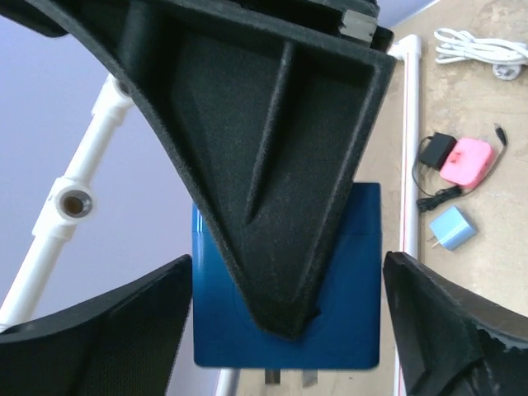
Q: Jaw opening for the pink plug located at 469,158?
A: Looks like 0.057 metres.
